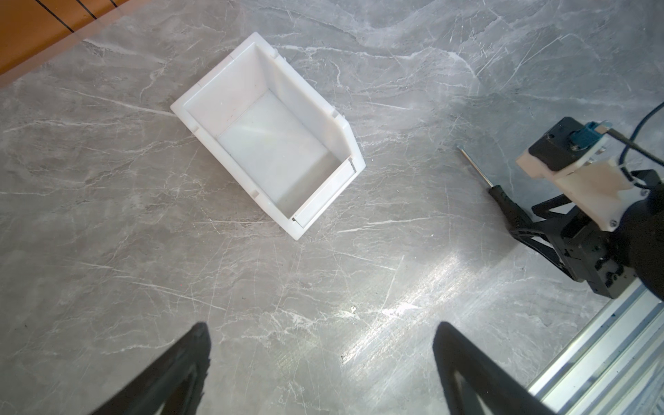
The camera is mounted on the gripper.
Input: Planning a pinch grasp on the small white rectangular bin: how wide is it? Round it.
Output: Looks like 12 cm.
Input: Estimate the camera's range to the small white rectangular bin. Round it.
Output: Its depth is about 32 cm.
